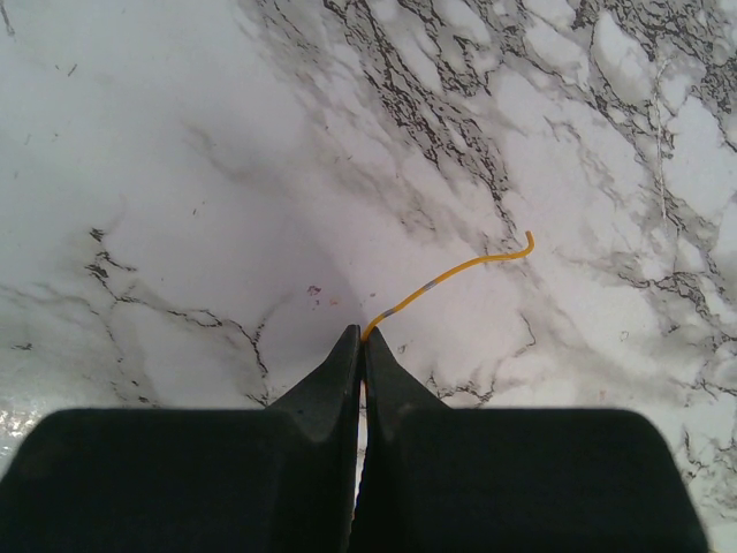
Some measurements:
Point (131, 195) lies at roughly 12.3cm from the camera.
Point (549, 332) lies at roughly 18.3cm from the camera.
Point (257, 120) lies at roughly 13.2cm from the camera.
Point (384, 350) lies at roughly 12.0cm from the camera.
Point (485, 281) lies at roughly 16.8cm from the camera.
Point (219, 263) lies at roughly 13.3cm from the camera.
